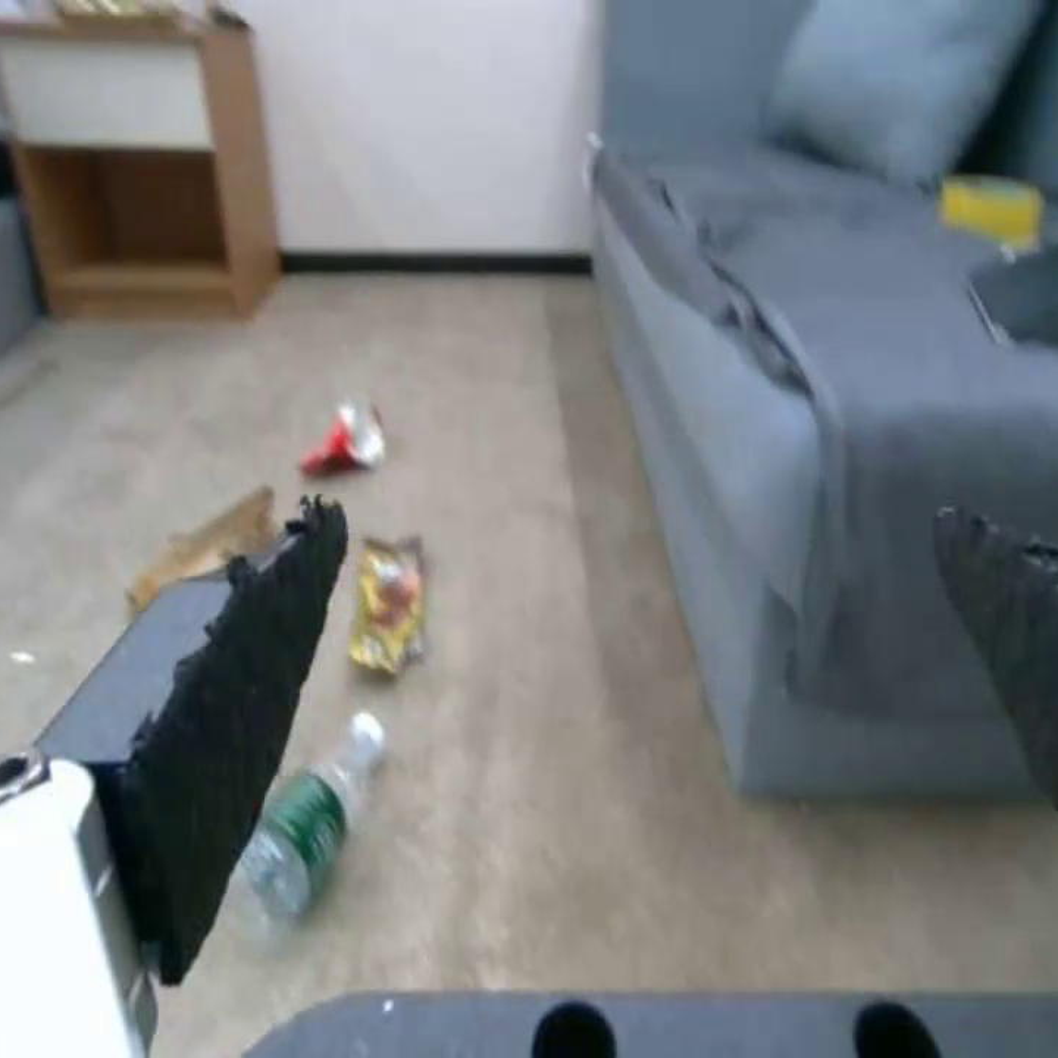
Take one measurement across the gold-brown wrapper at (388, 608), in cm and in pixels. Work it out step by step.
True size ≈ 8.0 cm
Endpoints: (356, 605), (423, 612)
Size in pixels = √((423 − 356)² + (612 − 605)²) = 67 px
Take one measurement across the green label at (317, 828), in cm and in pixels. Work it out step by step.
True size ≈ 4.5 cm
Endpoints: (292, 845), (344, 811)
Size in pixels = √((344 − 292)² + (845 − 811)²) = 62 px
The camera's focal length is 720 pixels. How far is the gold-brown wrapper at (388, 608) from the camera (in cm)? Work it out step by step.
Distance = focal length × true size ÷ size in pixels = 720 × 8.0 ÷ 67 = 86.0 cm
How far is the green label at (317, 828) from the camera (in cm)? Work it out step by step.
Distance = focal length × true size ÷ size in pixels = 720 × 4.5 ÷ 62 = 52.3 cm
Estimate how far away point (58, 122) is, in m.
1.41
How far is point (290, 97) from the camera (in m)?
1.74
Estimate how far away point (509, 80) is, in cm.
176.7
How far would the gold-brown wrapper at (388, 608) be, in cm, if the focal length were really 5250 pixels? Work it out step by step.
Distance = focal length × true size ÷ size in pixels = 5250 × 8.0 ÷ 67 = 626.9 cm
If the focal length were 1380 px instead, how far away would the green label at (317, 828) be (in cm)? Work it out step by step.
Distance = focal length × true size ÷ size in pixels = 1380 × 4.5 ÷ 62 = 100.2 cm
